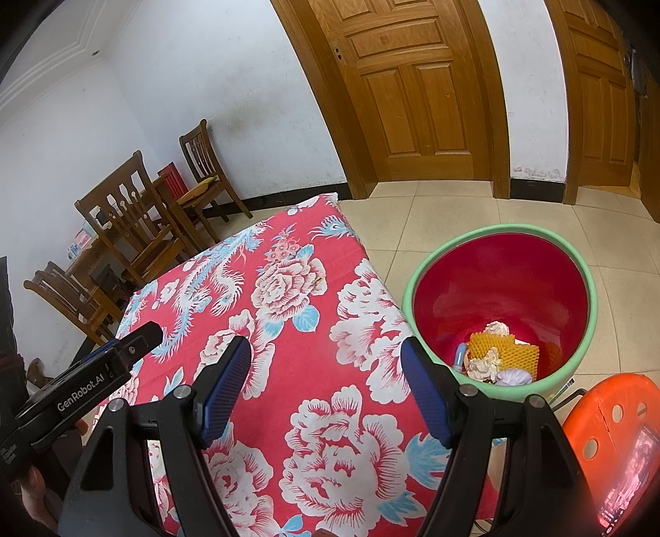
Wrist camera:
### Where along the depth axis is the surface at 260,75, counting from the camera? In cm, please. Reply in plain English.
I'd say 115.4 cm.

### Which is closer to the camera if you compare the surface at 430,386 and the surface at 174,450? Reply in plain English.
The surface at 174,450 is closer to the camera.

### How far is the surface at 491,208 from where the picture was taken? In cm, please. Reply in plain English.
The surface at 491,208 sits about 109.2 cm away.

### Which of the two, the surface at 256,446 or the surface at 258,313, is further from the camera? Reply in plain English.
The surface at 258,313 sits farther back.

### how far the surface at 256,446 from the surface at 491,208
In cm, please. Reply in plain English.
Around 138.0 cm.

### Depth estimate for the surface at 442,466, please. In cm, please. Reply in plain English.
It's about 13.2 cm away.

